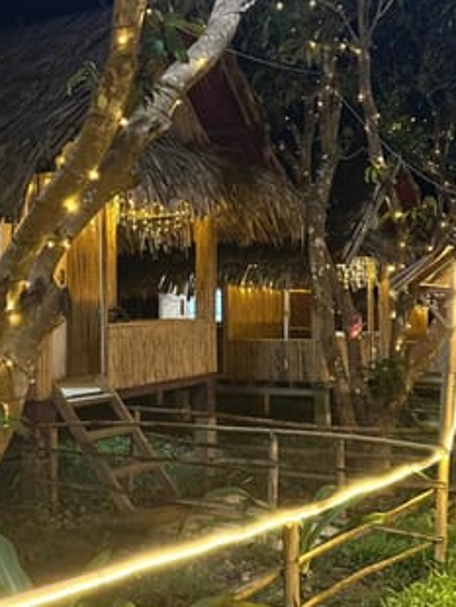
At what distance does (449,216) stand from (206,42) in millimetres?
5128

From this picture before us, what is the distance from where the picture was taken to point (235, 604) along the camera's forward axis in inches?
125

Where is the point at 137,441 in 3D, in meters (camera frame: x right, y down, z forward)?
(-0.84, 1.25, 7.94)

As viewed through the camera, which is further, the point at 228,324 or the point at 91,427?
the point at 228,324

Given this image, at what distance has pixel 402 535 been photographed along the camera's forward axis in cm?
595

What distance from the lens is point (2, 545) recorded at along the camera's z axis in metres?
3.21

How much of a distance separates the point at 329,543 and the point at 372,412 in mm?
5343

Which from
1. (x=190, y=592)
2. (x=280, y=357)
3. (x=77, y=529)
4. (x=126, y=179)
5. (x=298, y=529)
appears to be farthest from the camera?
(x=280, y=357)

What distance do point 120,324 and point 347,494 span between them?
4.97 metres

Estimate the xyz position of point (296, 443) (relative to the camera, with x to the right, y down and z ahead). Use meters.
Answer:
(0.86, 1.74, 10.93)

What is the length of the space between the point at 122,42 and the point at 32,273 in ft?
4.07

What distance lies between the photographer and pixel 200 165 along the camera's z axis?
903 cm

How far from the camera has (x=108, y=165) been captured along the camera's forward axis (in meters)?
4.16

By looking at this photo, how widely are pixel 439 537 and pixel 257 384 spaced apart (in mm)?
9021

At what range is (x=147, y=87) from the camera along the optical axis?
4.26 metres

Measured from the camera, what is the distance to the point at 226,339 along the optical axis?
50.1ft

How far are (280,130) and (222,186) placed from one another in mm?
2124

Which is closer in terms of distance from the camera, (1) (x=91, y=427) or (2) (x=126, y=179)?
(2) (x=126, y=179)

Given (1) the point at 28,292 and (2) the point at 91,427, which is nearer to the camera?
(1) the point at 28,292

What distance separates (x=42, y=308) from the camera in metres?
4.21

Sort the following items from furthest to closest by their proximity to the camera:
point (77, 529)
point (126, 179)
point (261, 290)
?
point (261, 290)
point (77, 529)
point (126, 179)

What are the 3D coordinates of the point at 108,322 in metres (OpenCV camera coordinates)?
(-1.26, 0.18, 8.84)

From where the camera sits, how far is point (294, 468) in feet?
23.5
